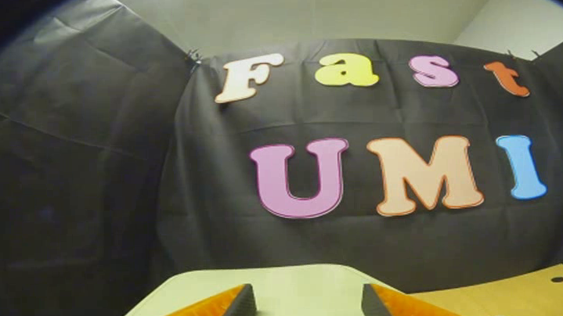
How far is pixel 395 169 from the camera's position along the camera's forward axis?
0.693m

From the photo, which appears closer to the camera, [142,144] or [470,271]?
[470,271]

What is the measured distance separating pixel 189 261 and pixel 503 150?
3.914 feet

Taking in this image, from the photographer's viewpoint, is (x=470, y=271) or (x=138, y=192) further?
(x=138, y=192)

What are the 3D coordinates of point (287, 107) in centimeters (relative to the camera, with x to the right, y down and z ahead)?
(2.0, -21.2, 89.2)

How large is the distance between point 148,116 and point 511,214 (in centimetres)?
133.3

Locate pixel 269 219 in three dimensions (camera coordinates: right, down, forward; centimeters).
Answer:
(-4.0, 22.1, 76.2)

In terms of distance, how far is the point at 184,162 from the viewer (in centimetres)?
88.9

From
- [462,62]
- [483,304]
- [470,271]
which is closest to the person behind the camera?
[483,304]

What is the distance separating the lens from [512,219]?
50.5cm

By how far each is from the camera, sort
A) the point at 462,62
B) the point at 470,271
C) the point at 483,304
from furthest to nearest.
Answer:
the point at 462,62 → the point at 470,271 → the point at 483,304

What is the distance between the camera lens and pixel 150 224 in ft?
2.586

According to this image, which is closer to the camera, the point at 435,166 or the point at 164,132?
the point at 435,166

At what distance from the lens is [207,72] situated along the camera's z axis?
1.063 metres

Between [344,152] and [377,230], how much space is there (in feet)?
0.977

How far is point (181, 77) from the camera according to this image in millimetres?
1015

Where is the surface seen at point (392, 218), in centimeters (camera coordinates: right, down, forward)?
(32.9, 19.8, 65.3)

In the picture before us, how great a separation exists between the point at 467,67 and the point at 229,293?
1116mm

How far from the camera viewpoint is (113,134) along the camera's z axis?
2.171 ft

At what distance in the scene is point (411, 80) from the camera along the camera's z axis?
80.7 centimetres

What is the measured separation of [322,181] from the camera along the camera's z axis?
0.748m

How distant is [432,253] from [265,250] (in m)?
0.533

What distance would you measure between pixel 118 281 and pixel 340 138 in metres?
0.918
